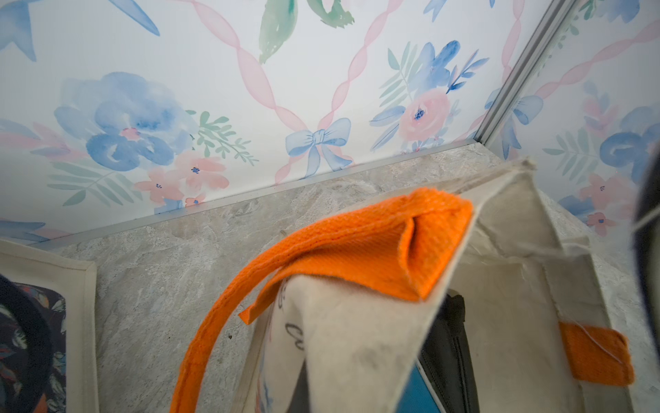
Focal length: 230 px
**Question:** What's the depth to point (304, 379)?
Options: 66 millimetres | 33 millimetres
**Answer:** 66 millimetres

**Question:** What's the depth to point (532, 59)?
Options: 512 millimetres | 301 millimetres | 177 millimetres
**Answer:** 512 millimetres

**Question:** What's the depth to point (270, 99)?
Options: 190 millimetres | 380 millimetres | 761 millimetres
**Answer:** 380 millimetres

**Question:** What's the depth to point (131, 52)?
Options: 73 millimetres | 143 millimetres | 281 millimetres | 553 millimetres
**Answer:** 281 millimetres

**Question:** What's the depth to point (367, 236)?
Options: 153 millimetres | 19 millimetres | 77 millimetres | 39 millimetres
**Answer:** 77 millimetres

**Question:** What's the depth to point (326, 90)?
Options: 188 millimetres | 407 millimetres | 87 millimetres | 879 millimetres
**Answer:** 407 millimetres

